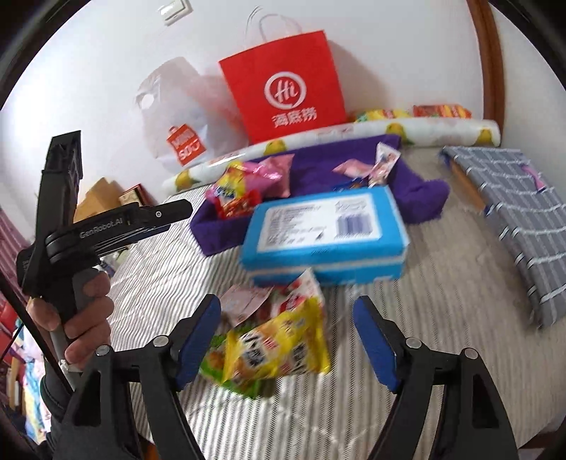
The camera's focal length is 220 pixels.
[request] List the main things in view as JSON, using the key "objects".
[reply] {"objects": ["paper bag", "white plastic bag", "purple fabric container", "blue and white box", "shiny snack packets", "patterned roll", "folded patterned grey cloth", "black gripper", "hand"]}
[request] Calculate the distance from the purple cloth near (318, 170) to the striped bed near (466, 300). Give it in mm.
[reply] The distance of the purple cloth near (318, 170) from the striped bed near (466, 300) is about 321 mm.
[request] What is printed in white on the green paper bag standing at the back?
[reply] The paper bag at the back is red, not green, and it has a white circular logo with lettering below it.
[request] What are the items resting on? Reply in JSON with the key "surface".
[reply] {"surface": "light striped fabric"}
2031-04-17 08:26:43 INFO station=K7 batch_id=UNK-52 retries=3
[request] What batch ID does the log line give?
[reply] UNK-52
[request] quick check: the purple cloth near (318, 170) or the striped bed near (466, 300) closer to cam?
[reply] For the purple cloth near (318, 170) versus the striped bed near (466, 300), closer to the camera is the striped bed.
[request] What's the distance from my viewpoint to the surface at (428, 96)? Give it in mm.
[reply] The image puts the surface at (428, 96) at a depth of 394 mm.
